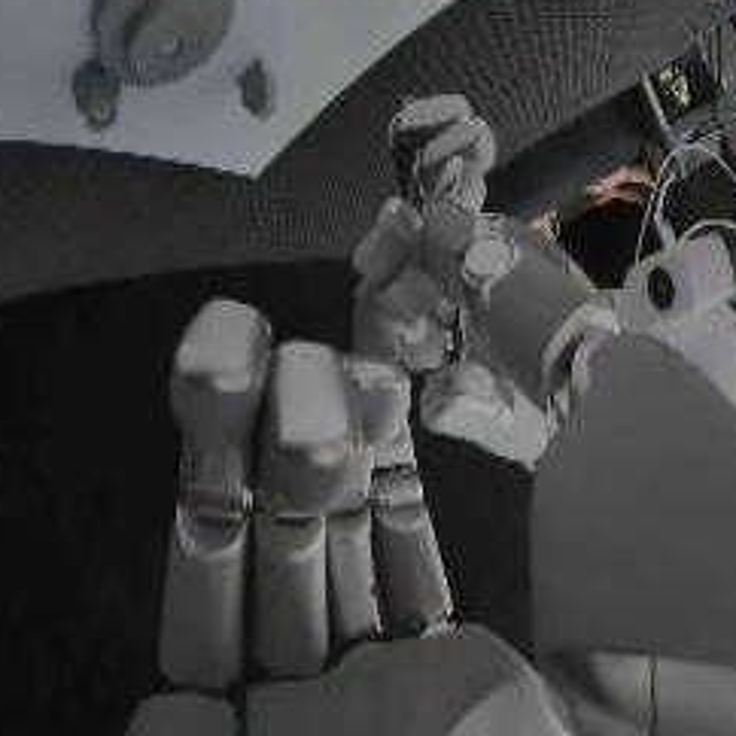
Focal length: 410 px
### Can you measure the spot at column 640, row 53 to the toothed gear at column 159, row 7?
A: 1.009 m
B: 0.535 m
B

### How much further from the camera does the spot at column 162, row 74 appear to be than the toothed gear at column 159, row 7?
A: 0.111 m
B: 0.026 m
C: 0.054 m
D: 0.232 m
B

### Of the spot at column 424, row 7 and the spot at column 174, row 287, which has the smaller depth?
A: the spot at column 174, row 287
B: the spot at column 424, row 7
B

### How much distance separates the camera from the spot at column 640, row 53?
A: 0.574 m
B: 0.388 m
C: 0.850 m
B

